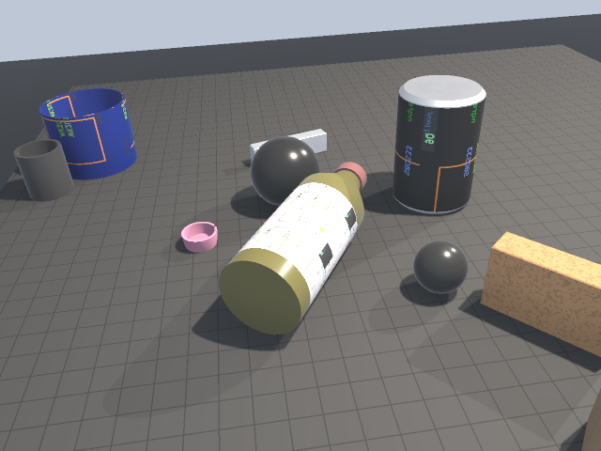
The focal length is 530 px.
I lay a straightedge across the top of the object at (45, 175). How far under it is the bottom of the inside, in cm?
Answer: 4.2
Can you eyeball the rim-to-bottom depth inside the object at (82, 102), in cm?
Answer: 6.8
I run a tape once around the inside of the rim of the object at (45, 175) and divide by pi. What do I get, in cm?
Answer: 3.8
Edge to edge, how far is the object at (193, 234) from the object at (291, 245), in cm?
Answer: 5.8
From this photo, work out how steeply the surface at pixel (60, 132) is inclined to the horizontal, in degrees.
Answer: 89
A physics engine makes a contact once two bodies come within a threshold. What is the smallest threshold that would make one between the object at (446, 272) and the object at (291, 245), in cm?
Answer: 5.2
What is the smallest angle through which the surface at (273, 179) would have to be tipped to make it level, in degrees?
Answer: 76
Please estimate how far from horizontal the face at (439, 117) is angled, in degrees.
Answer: 90
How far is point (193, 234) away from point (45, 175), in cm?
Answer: 17.9
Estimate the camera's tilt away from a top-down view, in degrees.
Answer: 56
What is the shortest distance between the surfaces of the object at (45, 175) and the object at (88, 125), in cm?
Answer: 0.4
